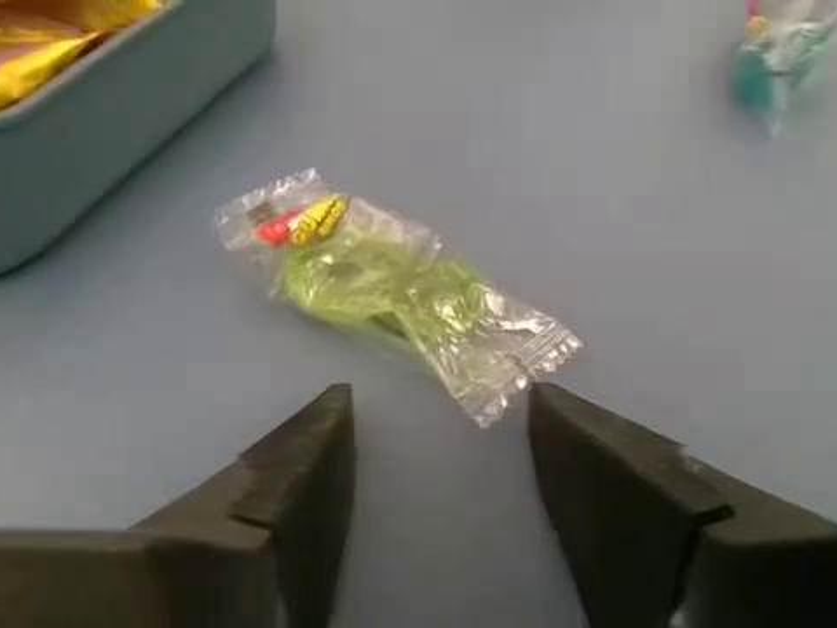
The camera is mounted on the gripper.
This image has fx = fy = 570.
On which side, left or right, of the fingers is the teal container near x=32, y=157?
Left, that's it.
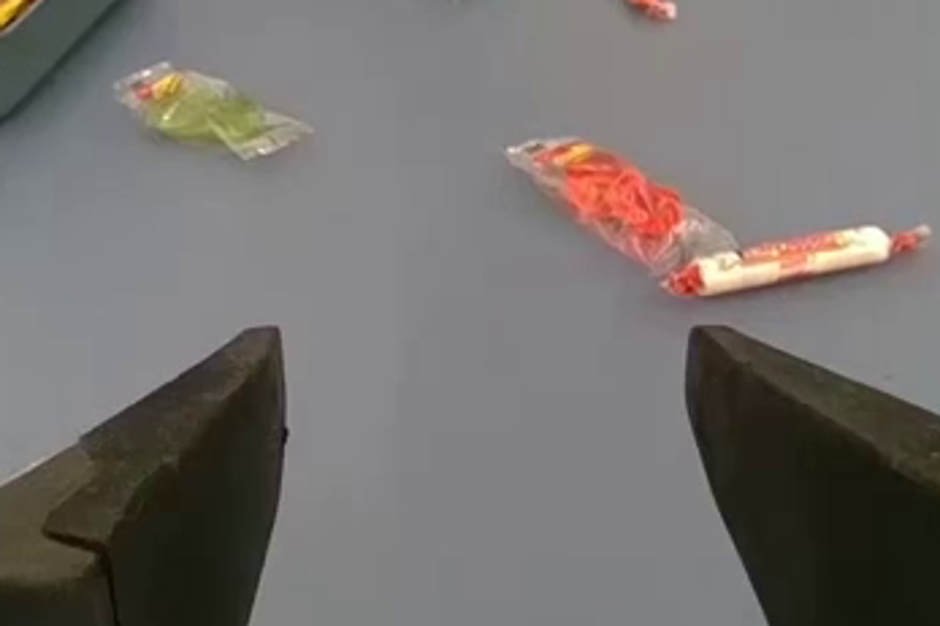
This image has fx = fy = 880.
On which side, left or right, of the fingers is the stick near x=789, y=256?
Right, that's it.
